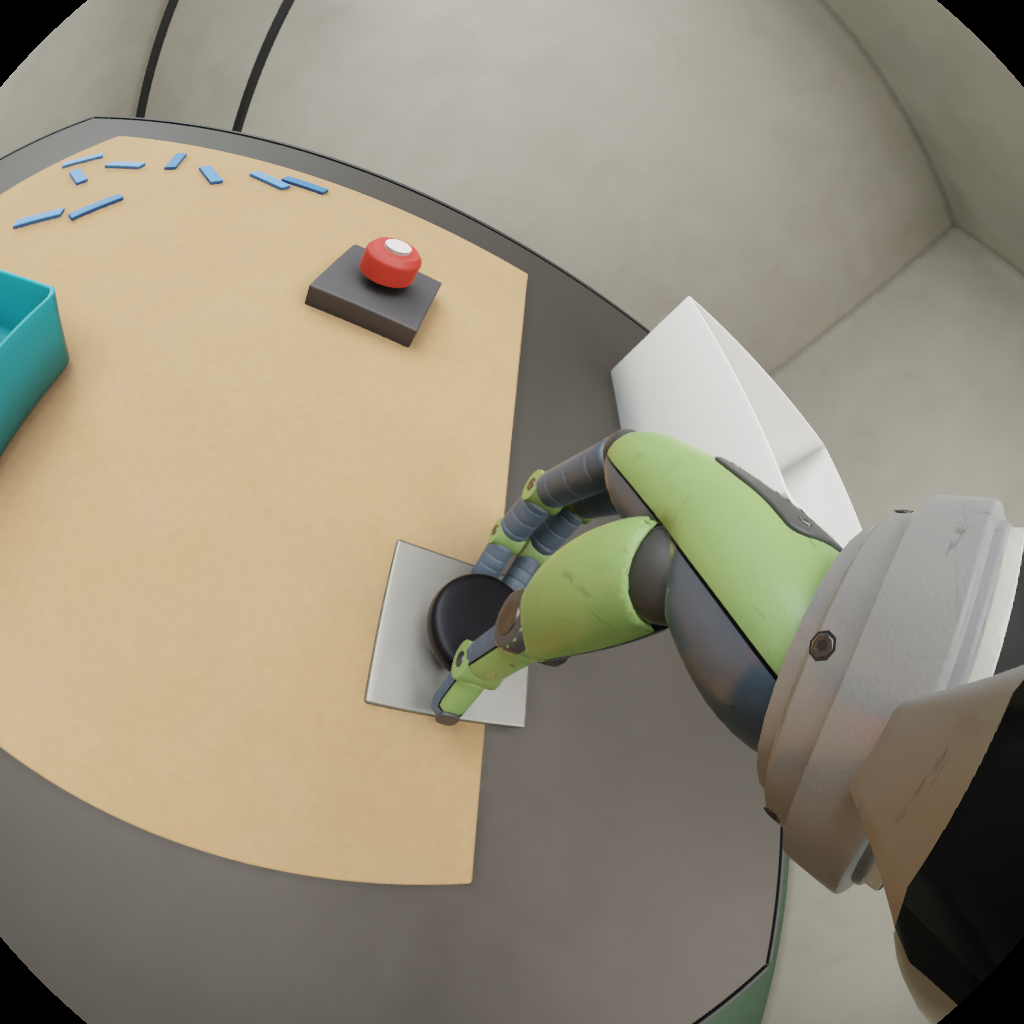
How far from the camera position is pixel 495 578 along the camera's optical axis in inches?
7.51

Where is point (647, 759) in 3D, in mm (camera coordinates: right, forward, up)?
(95, 233, -173)

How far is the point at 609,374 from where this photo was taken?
46.3cm

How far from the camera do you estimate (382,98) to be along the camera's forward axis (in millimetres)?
1239

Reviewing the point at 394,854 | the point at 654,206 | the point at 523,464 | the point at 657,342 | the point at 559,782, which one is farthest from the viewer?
the point at 654,206

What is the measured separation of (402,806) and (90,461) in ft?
0.741

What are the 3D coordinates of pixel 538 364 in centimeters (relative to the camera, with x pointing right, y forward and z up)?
(2.6, 38.2, 14.7)

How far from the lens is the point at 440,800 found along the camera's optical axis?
150mm

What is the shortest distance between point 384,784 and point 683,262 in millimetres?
2742

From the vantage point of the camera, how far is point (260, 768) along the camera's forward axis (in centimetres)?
11.7

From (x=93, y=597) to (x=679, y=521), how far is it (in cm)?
21.9

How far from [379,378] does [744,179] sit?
260.1cm

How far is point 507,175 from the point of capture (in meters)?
1.674

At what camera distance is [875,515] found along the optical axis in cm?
161.0

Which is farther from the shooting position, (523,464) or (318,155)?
(318,155)

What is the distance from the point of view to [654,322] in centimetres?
240.2

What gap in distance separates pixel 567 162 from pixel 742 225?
1110 mm

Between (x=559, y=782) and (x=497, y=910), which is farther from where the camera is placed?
(x=559, y=782)

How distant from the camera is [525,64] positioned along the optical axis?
109.9 centimetres

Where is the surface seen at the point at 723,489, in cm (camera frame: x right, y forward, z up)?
(4.3, 7.3, 0.5)

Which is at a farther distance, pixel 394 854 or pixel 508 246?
pixel 508 246

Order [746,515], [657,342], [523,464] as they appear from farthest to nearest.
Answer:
[657,342] → [523,464] → [746,515]

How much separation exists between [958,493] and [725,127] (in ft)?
7.555
